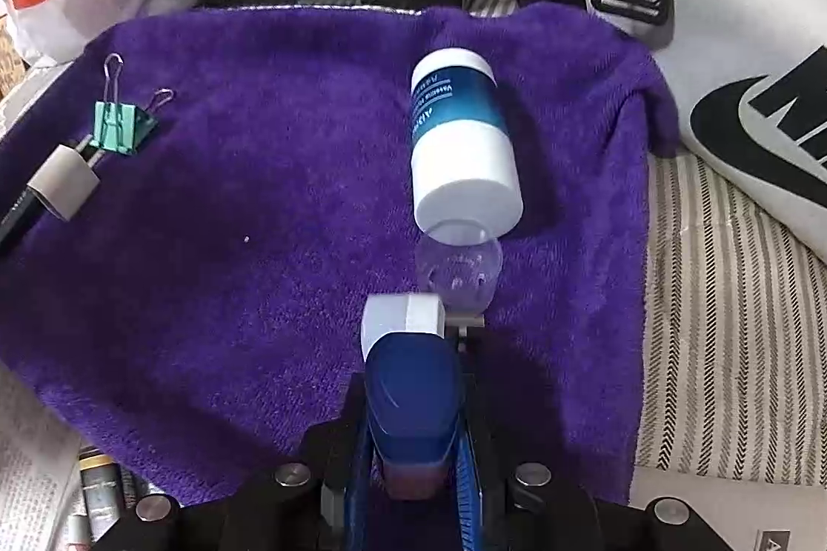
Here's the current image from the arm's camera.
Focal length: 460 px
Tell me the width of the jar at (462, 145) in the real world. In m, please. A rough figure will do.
Roughly 0.03 m.
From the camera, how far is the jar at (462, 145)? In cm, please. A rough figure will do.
Roughly 14 cm.
